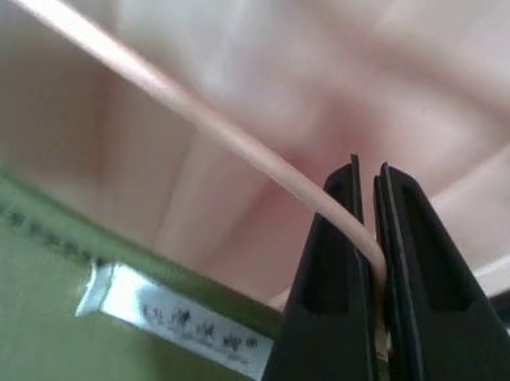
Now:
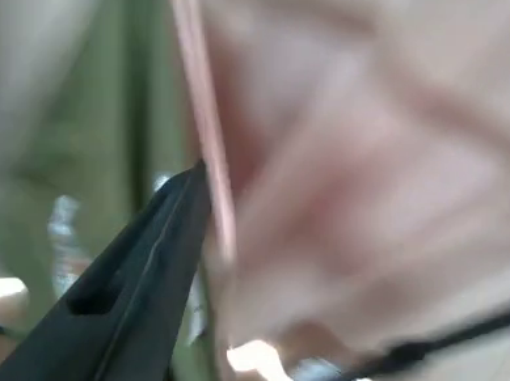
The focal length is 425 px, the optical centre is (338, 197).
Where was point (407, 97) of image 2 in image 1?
[346, 62]
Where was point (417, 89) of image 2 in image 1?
[358, 52]
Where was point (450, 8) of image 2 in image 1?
out of view
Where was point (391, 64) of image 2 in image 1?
[318, 21]
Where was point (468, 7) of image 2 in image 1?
out of view
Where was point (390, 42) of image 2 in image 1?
out of view
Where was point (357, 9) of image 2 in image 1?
out of view
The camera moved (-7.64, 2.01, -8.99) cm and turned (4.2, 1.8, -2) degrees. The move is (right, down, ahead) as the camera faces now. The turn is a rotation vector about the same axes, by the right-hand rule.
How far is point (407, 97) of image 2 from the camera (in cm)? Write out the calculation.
In image 1: (346, 62)
Lens distortion: small
Without the rotation = (346, 62) rotated by (-4.2, -1.8, 2) degrees = (337, 96)
Shift in x = 337 - 407 = -70 px
Pixels from centre = 337 - 338 = -1 px
Depth = (focal length × move right - pixels from centre × move ahead) / shift = (425 × (-7.64) - (-1) × (-8.99)) / (-70) = (-3247 - 8.99) / (-70) = -3255.99 / (-70) = 46.5 cm
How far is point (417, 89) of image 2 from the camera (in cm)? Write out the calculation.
In image 1: (358, 52)
Lens distortion: small
Without the rotation = (358, 52) rotated by (-4.2, -1.8, 2) degrees = (349, 87)
Shift in x = 349 - 417 = -68 px
Pixels from centre = 349 - 338 = 11 px
Depth = (focal length × move right - pixels from centre × move ahead) / shift = (425 × (-7.64) - 11 × (-8.99)) / (-68) = (-3247 - (-98.89)) / (-68) = -3148.11 / (-68) = 46.3 cm
